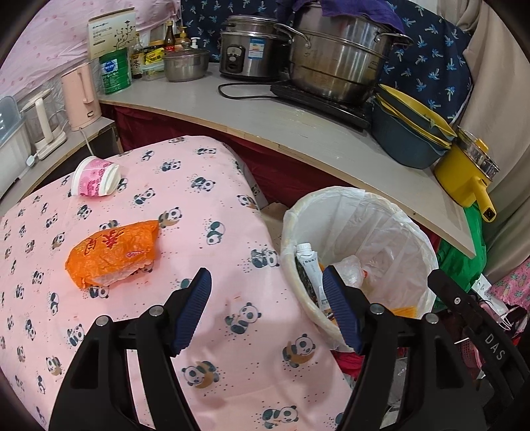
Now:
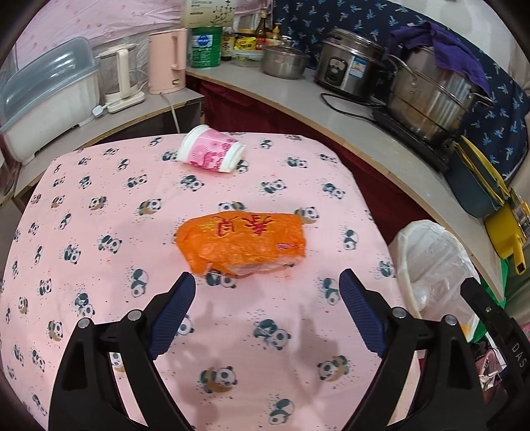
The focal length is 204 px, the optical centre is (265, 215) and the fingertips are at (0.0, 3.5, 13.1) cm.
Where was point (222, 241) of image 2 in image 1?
[85, 259]
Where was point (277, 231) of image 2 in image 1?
[127, 241]
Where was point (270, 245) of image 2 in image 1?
[120, 255]
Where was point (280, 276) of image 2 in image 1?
[140, 282]
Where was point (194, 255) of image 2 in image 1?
[74, 274]
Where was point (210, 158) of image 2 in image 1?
[91, 186]
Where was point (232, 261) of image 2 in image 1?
[92, 274]
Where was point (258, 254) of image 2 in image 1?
[109, 265]
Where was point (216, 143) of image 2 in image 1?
[95, 171]
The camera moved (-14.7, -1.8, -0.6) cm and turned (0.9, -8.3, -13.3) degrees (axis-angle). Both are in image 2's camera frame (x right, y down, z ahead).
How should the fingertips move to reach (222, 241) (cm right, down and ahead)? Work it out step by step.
Match in image 1: (85, 259)
Lens distortion: too large to triangulate
Depth by eye ≈ 19.9 cm
Right of the camera = (x − centre x) × depth ÷ focal length = (222 − 265) × 19.9 ÷ 204 = -4.2 cm
Down from the camera = (y − centre y) × depth ÷ focal length = (241 − 215) × 19.9 ÷ 204 = 2.5 cm
From the fingertips = (right, down, depth) − fingertips = (-4.2, 2.5, 19.9) − (0.0, 3.5, 13.1) = (-4.2, -1.0, 6.8) cm
Would closing now pinch that exact spot? no
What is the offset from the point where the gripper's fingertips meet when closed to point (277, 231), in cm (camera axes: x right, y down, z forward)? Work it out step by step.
Match in image 1: (127, 241)
Lens distortion: too large to triangulate
Depth by eye ≈ 22.0 cm
Right of the camera = (x − centre x) × depth ÷ focal length = (277 − 265) × 22.0 ÷ 204 = 1.3 cm
Down from the camera = (y − centre y) × depth ÷ focal length = (231 − 215) × 22.0 ÷ 204 = 1.7 cm
From the fingertips = (right, down, depth) − fingertips = (1.3, 1.7, 22.0) − (0.0, 3.5, 13.1) = (1.3, -1.8, 8.9) cm
Would closing now pinch that exact spot? no
